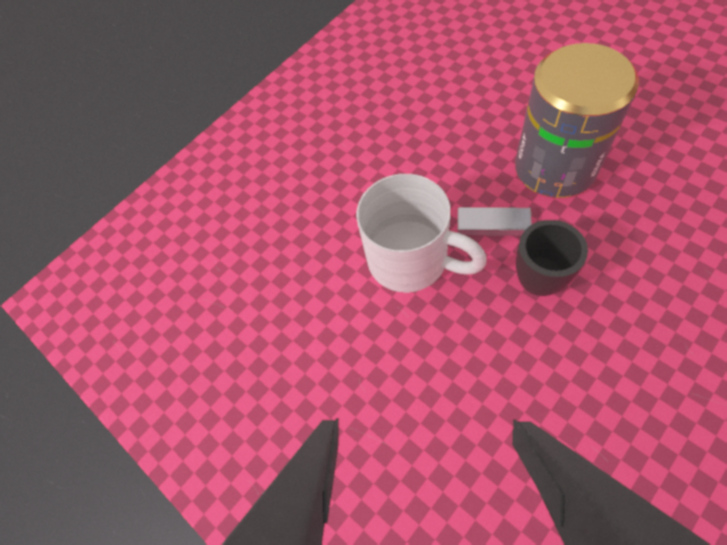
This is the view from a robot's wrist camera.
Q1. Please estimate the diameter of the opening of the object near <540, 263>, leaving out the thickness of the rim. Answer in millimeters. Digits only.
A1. 41

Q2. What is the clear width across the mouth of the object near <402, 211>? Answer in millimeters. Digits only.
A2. 69

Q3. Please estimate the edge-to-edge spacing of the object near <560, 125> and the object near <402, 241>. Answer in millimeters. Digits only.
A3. 93

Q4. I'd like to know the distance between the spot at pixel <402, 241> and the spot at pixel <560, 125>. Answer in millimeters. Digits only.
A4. 157

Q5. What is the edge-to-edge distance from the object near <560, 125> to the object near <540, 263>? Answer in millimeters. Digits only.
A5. 54

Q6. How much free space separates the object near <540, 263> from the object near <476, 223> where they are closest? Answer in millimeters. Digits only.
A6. 18

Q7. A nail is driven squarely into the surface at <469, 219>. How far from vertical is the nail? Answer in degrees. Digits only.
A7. 0

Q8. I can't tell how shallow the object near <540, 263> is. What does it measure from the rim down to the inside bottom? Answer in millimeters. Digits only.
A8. 44

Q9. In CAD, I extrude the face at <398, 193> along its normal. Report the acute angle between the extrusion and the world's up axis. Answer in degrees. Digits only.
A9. 90

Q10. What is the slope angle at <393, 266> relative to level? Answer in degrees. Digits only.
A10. 89

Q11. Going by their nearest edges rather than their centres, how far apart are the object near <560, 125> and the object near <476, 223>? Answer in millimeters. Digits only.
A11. 22

